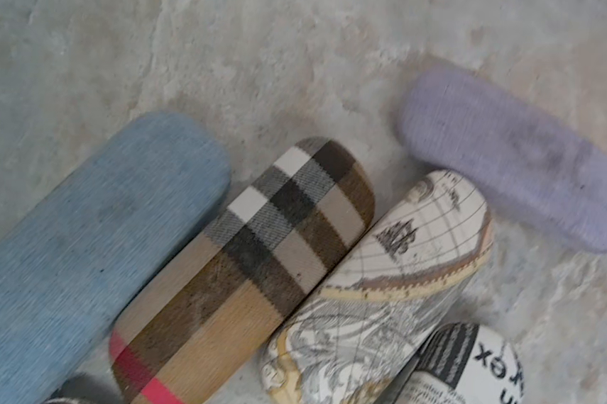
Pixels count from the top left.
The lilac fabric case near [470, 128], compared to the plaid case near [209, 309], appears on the right side in the image.
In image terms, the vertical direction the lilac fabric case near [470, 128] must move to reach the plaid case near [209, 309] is down.
